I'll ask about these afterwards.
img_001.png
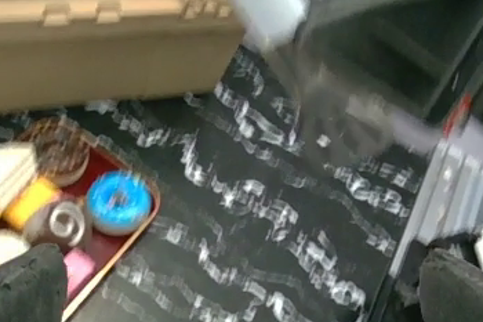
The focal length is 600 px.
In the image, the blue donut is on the left.
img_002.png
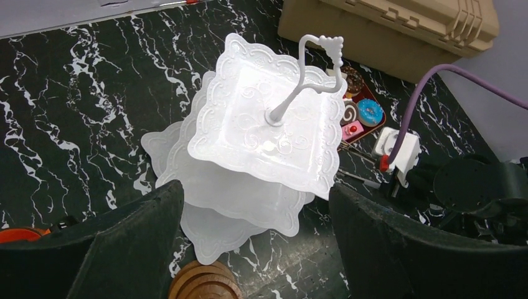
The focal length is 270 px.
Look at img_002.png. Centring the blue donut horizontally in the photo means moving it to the left.
